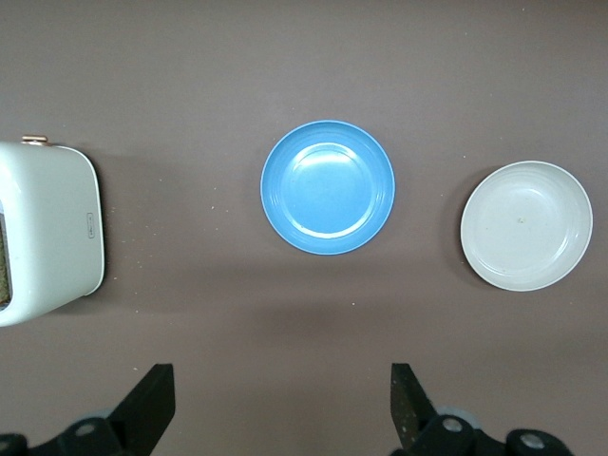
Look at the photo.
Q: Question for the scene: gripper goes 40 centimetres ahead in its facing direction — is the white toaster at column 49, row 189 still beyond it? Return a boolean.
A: False
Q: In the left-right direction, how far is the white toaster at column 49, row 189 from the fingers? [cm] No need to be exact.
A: Left 31 centimetres
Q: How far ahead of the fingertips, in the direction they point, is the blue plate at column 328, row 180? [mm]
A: About 408 millimetres
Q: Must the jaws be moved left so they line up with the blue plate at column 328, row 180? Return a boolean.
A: False
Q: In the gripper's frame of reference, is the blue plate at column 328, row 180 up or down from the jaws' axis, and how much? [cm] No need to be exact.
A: Up 11 centimetres
